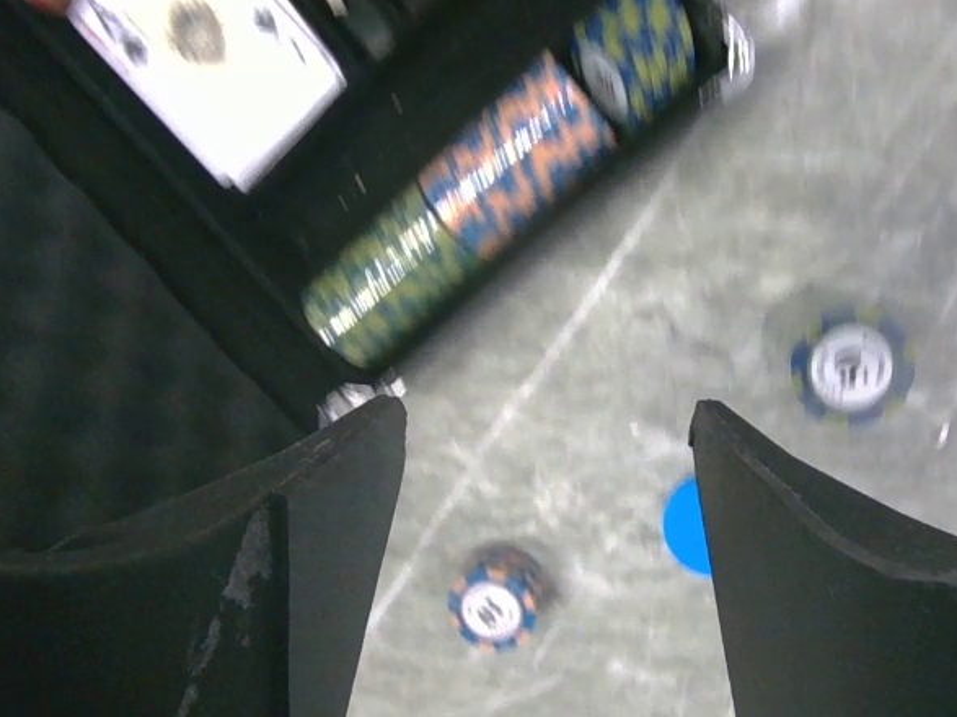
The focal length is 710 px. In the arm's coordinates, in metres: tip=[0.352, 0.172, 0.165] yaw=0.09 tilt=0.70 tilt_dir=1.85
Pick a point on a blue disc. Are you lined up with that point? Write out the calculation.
Blue disc: at (687, 541)
Going straight down, the gripper lands at: (618, 300)
Gap right in the image ≈ 0.032 m
Gap up in the image ≈ -0.107 m
Image right, in the arm's axes = (cos(yaw), sin(yaw)) = (cos(0.09), sin(0.09)) = (0.996, 0.090)
Image up, in the arm's axes = (-sin(yaw), cos(yaw)) = (-0.090, 0.996)
Move = gap right × image right + gap up × image up = 0.032 × (0.996, 0.090) + (-0.107) × (-0.090, 0.996) = (0.042, -0.104) m
New position = tip + move = (0.352, 0.172) + (0.042, -0.104) = (0.394, 0.068) m
Length of the move = √(0.042² + (-0.104)²) = 0.112 m
Lined up (within 0.02 m)? 0.112 ≥ 0.02, so no
